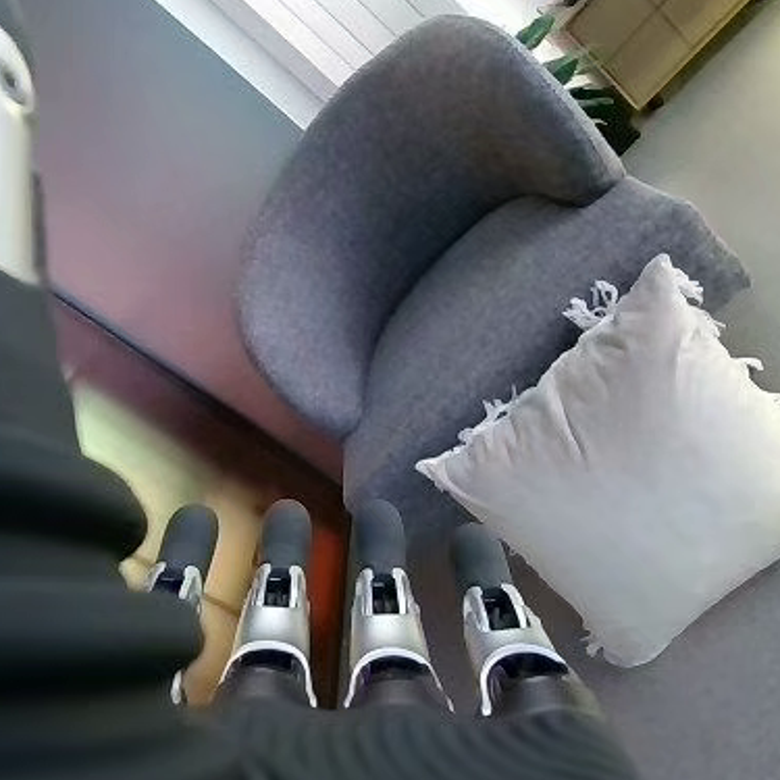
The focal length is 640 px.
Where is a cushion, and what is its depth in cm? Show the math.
Position in the image: (658, 462)
Endpoints: (552, 366), (750, 576)
Span in pixels = √((750 − 552)² + (576 − 366)²) = 289 px
Actual span ≈ 34.4 cm
Depth = focal length × actual span / span in pixels = 640 × 34.4 / 289 = 76.2 cm
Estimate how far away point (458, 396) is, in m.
0.94
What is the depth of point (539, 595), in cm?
111.6
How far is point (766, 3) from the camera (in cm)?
178.9
